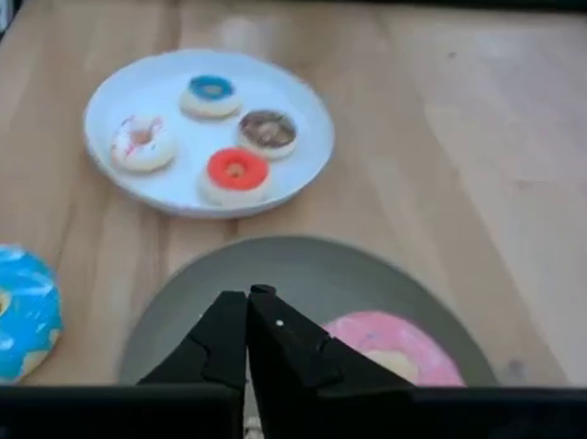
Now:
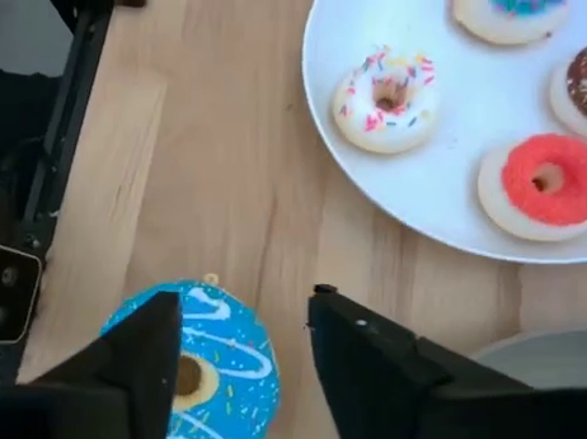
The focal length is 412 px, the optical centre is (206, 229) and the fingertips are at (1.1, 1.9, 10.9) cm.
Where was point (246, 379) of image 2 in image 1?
[31, 296]
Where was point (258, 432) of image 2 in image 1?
[41, 330]
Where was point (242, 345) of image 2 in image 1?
[29, 274]
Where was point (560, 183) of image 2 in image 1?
[242, 172]
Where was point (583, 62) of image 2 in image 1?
[249, 120]
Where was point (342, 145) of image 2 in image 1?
[118, 169]
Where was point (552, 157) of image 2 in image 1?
[233, 159]
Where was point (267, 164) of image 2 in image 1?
[68, 188]
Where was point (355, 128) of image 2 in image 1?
[120, 155]
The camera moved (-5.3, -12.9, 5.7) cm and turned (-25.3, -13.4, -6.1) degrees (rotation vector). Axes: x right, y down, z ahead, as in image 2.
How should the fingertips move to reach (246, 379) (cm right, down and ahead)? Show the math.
Match in image 1: (31, 296)
Lens distortion: small
Corrected for the turn = (31, 296) rotated by (25.3, 13.4, 6.1) degrees = (137, 98)
Shift in y = 98 − 379 = -281 px
Pixels from centre = 98 − 229 = -131 px
Depth = (focal length × move down − pixels from centre × move ahead) / shift = (412 × (-12.9) − (-131) × 5.7) / (-281) = (-5314.8 − (-746.7)) / (-281) = -4568.1 / (-281) = 16.3 cm
Right of the camera = (x − centre x) × depth / focal length = (246 − 206) × 16.3 / 412 = 1.6 cm
Down from the camera = (y − centre y) × depth / focal length = (379 − 229) × 16.3 / 412 = 5.9 cm
From the fingertips = (right, down, depth) − fingertips = (1.6, 5.9, 16.3) − (1.1, 1.9, 10.9) = (0.5, 4.0, 5.4) cm
Would the fingertips close on that exact spot? no
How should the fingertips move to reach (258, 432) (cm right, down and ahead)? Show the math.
Match in image 1: (41, 330)
Lens distortion: small
Corrected for the turn = (41, 330) rotated by (25.3, 13.4, 6.1) degrees = (147, 132)
Shift in y = 132 − 432 = -300 px
Pixels from centre = 132 − 229 = -97 px
Depth = (focal length × move down − pixels from centre × move ahead) / shift = (412 × (-12.9) − (-97) × 5.7) / (-300) = (-5314.8 − (-552.9)) / (-300) = -4761.9 / (-300) = 15.9 cm
Right of the camera = (x − centre x) × depth / focal length = (258 − 206) × 15.9 / 412 = 2.0 cm
Down from the camera = (y − centre y) × depth / focal length = (432 − 229) × 15.9 / 412 = 7.8 cm
From the fingertips = (right, down, depth) − fingertips = (2.0, 7.8, 15.9) − (1.1, 1.9, 10.9) = (0.9, 5.9, 5.0) cm
Would the fingertips close on that exact spot? no
